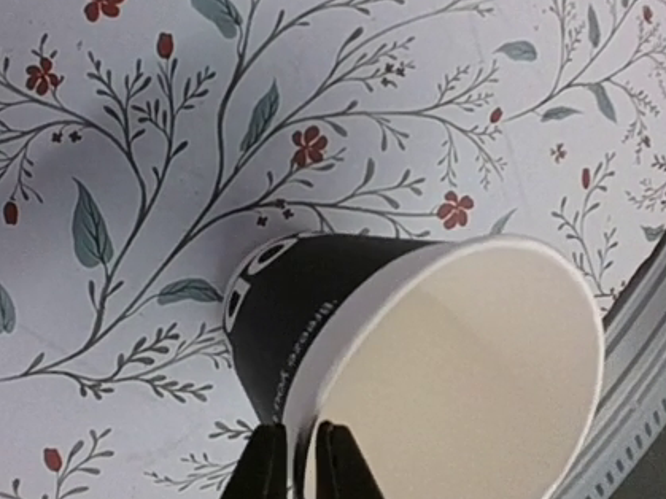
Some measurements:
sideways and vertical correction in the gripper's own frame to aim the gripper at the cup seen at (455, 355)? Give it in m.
right: 0.048; down: 0.033
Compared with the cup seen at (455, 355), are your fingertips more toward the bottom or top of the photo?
bottom
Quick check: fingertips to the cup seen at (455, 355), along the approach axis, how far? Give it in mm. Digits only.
56
